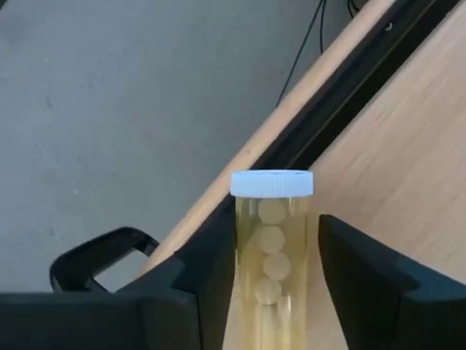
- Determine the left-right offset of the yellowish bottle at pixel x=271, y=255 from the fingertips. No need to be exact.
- 4 millimetres left
